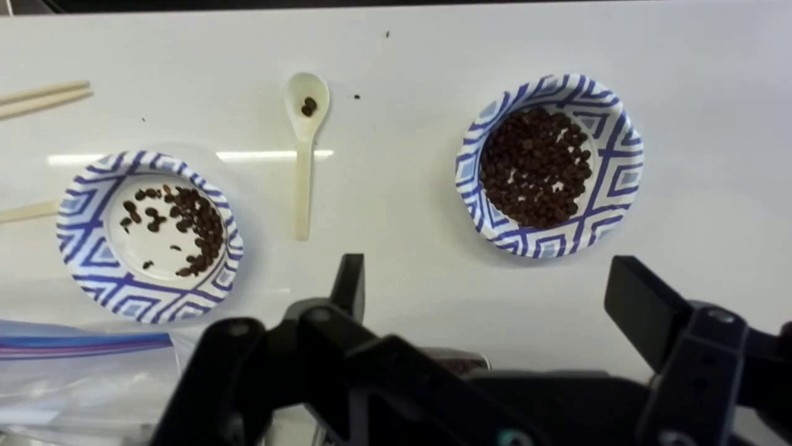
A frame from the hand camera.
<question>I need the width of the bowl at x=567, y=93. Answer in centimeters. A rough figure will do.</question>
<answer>14 centimeters</answer>
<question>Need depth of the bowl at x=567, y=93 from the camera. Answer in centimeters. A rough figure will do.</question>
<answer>Its depth is about 36 centimeters.</answer>
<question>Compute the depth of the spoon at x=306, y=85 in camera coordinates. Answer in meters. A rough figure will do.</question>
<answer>The depth is 0.37 meters.</answer>
